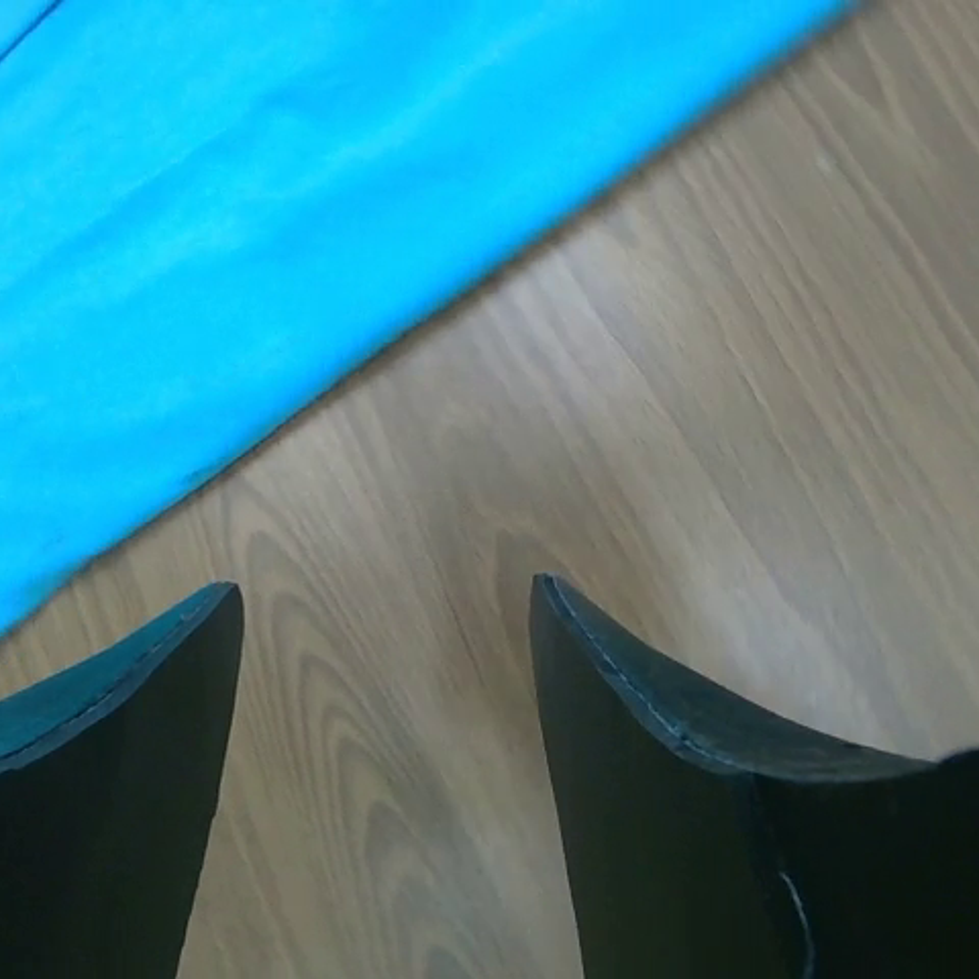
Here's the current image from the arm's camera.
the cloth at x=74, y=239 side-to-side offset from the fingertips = left by 4 inches
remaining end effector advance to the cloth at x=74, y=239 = 6 inches
